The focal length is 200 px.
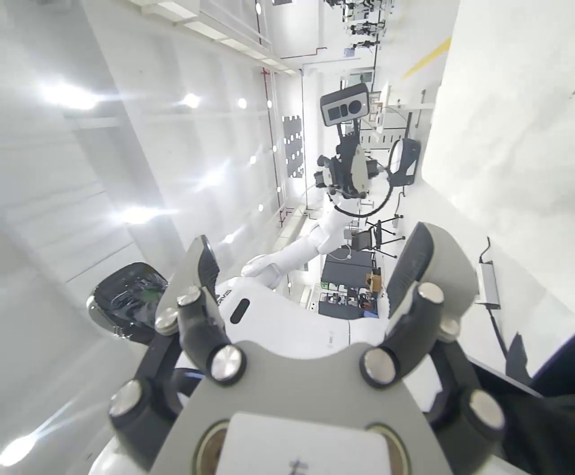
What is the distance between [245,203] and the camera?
247.95 inches

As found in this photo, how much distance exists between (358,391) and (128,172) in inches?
181.99

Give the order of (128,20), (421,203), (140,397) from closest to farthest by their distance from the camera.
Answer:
(140,397)
(421,203)
(128,20)

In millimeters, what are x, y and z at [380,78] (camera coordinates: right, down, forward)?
(2081, -3960, 5527)

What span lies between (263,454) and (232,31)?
6.528 m

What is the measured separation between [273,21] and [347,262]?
24.092 ft

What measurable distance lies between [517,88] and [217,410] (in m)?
0.503

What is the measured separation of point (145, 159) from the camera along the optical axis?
341.2cm

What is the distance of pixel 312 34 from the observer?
5937 millimetres

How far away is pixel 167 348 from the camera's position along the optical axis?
0.082m

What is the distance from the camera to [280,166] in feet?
24.699

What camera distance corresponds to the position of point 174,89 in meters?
3.917

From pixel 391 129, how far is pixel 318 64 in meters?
4.449

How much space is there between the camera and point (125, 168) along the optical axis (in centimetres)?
338.2

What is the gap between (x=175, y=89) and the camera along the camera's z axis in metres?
3.948

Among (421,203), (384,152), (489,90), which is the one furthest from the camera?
(384,152)

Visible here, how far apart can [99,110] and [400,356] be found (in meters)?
4.457

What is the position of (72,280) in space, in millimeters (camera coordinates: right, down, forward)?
(-3265, 827, 2820)

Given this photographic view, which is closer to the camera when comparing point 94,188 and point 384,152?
point 94,188

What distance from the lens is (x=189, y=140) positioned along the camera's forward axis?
427.9cm

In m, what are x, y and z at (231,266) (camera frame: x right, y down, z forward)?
(-2.149, 1.280, 5.828)

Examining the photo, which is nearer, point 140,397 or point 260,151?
point 140,397
